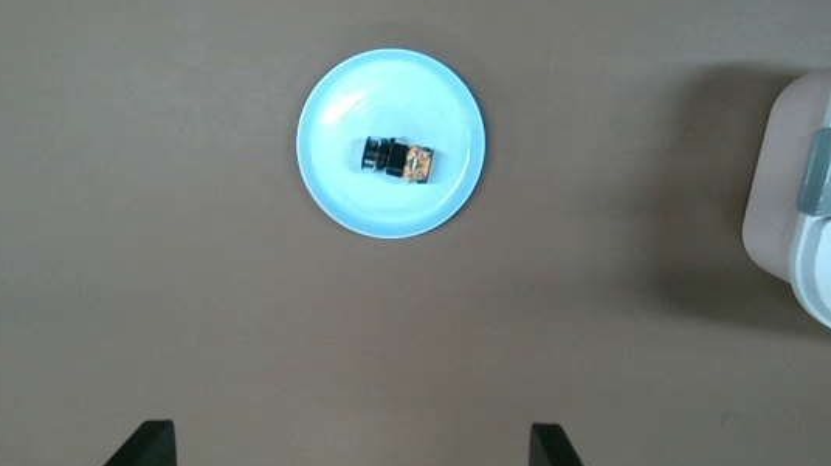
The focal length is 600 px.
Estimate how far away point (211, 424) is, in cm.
67.2
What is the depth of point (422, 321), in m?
0.636
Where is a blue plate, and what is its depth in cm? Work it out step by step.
Position in the image: (355, 200)
Edge pixels: (391, 48), (391, 239)
Span in pixels = 239 - 48 = 191 px
Real span ≈ 18.7 cm
Depth = focal length × real span / span in pixels = 600 × 18.7 / 191 = 58.7 cm
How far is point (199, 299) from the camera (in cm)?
65.0
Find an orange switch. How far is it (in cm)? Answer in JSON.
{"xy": [399, 158], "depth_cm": 58.8}
